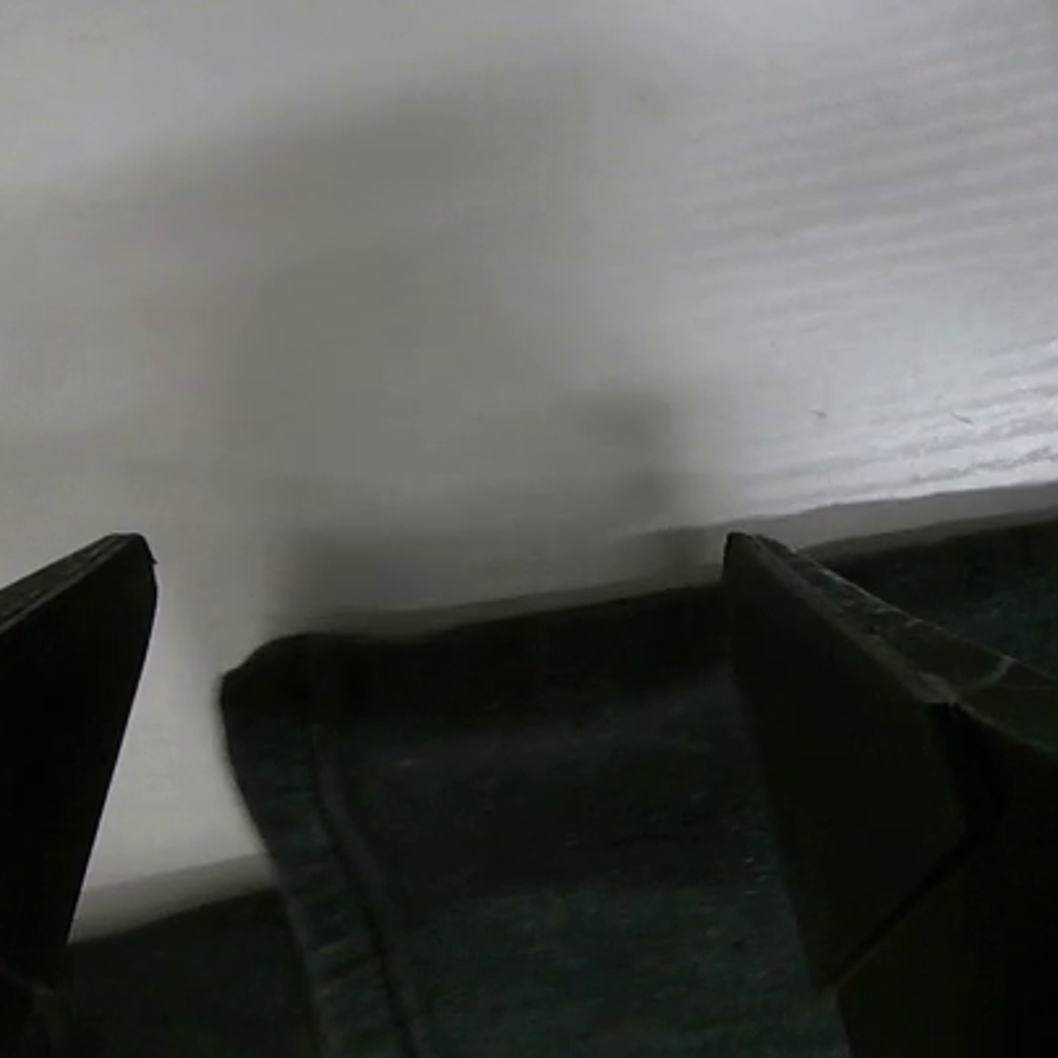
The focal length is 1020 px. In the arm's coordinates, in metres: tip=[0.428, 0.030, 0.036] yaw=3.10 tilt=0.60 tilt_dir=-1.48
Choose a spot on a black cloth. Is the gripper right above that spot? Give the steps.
Black cloth: pixel (510, 811)
Going straight down, the gripper lands at: (439, 497)
Gap right in the picture ≈ 0.012 m
Gap up in the picture ≈ -0.057 m
Picture right, in the arm's axes = (cos(yaw), sin(yaw)) = (cos(3.10), sin(3.10)) = (-0.999, 0.042)
Picture up, in the arm's axes = (-sin(yaw), cos(yaw)) = (-0.042, -0.999)
Move = gap right × picture right + gap up × picture up = 0.012 × (-0.999, 0.042) + (-0.057) × (-0.042, -0.999) = (-0.010, 0.057) m
New position = tip + move = (0.428, 0.030) + (-0.010, 0.057) = (0.418, 0.087) m
Length of the move = √((-0.010)² + 0.057²) = 0.058 m
Lined up (within 0.02 m)? 0.058 ≥ 0.02, so no
